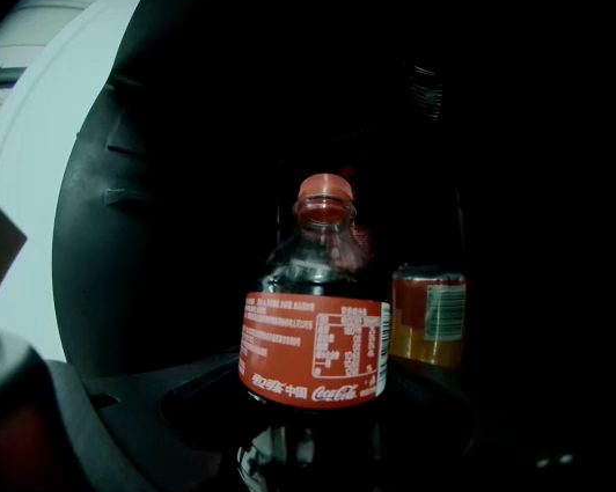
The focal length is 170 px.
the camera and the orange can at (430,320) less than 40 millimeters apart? No.
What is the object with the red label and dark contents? a Coca-Cola bottle
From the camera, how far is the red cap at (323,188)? 88 millimeters.
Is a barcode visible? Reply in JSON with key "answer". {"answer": "yes"}
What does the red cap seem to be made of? The red cap seems to be made of plastic.
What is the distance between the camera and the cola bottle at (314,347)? 53 millimeters.
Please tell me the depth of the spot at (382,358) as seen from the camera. 64 millimeters.
